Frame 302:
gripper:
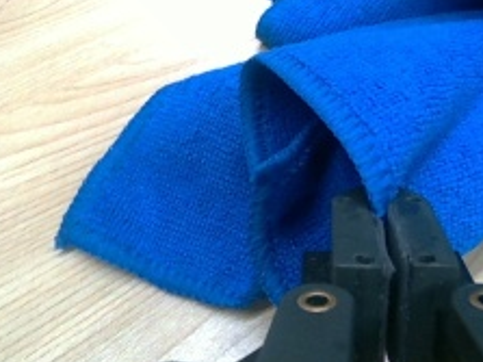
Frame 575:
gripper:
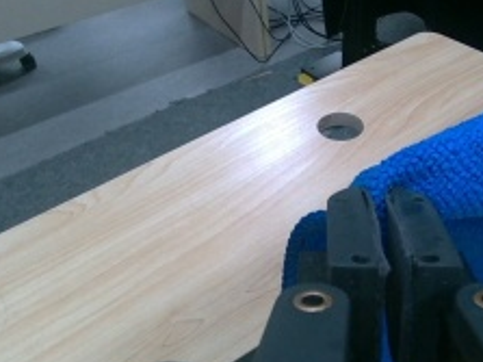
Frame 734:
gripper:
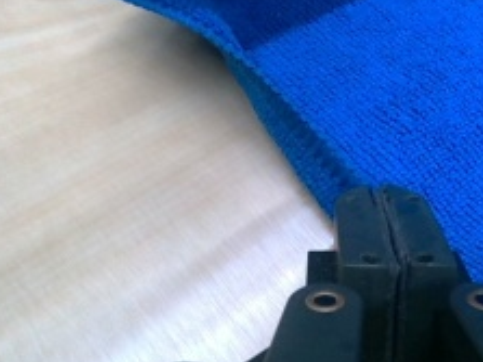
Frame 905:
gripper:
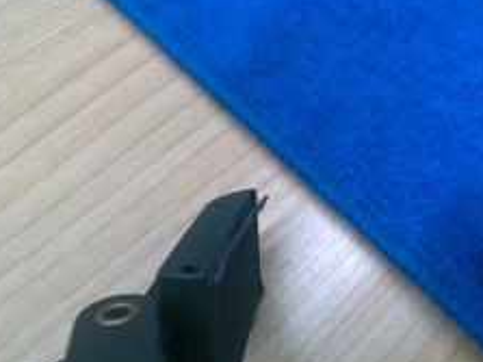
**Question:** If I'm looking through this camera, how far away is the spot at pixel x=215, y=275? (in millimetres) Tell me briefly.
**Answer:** Estimated at 69 millimeters.

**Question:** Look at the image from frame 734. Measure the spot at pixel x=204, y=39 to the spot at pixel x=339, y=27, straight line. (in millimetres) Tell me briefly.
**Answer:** approx 40 millimeters

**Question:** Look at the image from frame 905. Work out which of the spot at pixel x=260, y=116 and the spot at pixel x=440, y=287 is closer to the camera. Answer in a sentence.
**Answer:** The spot at pixel x=440, y=287 is the nearer one.

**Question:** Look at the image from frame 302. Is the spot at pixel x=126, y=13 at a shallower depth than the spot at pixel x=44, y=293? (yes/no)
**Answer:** No

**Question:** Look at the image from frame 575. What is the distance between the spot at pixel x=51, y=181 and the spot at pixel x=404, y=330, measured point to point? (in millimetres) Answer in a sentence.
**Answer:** They're about 1420 millimeters apart.

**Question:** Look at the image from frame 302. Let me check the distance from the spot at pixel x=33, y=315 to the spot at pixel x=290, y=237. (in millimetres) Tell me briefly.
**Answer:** Looks like 75 millimeters.

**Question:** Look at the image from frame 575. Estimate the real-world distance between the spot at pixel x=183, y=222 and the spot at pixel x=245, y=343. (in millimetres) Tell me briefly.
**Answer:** Somewhere around 132 millimeters.

